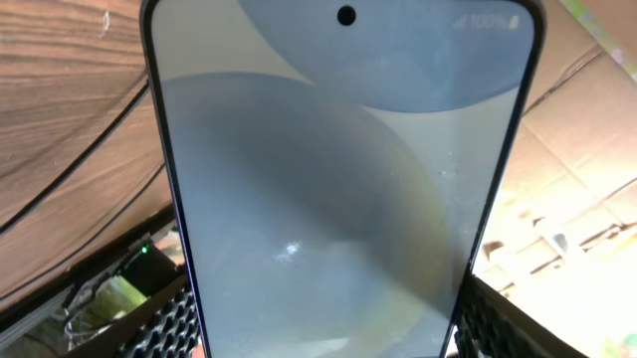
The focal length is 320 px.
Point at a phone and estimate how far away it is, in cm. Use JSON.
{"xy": [339, 103], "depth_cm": 6.7}
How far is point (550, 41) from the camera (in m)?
0.74
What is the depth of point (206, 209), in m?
0.08
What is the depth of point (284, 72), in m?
0.07
